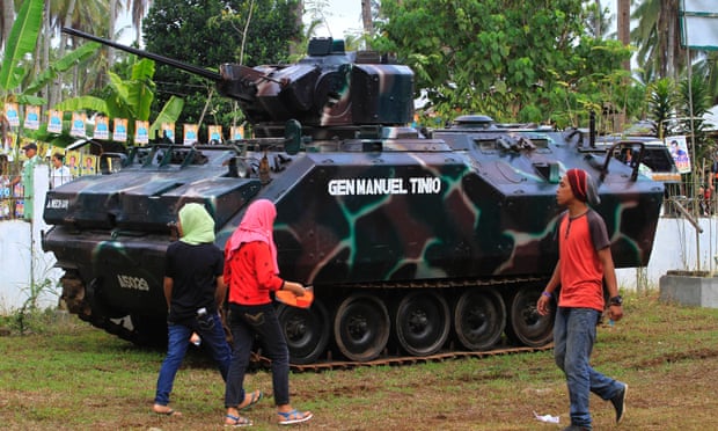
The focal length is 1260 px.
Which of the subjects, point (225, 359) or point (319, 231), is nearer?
point (225, 359)

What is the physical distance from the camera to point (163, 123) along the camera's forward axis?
20.8m

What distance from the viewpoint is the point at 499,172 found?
13.4 metres

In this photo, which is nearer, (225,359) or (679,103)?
(225,359)

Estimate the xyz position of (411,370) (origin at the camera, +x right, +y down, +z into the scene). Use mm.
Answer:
(513, 1506, 12320)

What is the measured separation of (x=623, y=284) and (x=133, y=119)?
8207 millimetres

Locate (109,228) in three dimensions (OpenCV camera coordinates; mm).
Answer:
(-2450, 131, 12414)

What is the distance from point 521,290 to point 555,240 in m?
0.69

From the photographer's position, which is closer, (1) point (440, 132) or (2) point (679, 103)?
(1) point (440, 132)

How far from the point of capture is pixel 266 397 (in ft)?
33.8

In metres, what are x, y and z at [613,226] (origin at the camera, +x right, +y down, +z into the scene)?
(2.80, 0.12, 13.94)

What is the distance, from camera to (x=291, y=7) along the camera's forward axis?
95.0ft

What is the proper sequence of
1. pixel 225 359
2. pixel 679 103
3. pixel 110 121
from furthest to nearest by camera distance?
pixel 679 103 > pixel 110 121 > pixel 225 359

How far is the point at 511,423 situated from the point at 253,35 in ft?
65.2

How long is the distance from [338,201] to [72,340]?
12.9ft

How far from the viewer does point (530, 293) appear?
14.0m

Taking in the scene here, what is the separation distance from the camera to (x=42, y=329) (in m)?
14.6

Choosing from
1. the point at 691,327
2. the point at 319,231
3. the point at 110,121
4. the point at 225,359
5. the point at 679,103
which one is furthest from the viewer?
the point at 679,103

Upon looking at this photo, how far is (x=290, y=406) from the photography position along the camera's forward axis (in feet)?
30.6

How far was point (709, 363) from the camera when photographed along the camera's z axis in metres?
12.1

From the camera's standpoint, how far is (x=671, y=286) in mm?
17703

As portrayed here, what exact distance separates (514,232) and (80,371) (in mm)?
4672

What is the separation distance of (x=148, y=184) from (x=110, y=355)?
1878mm
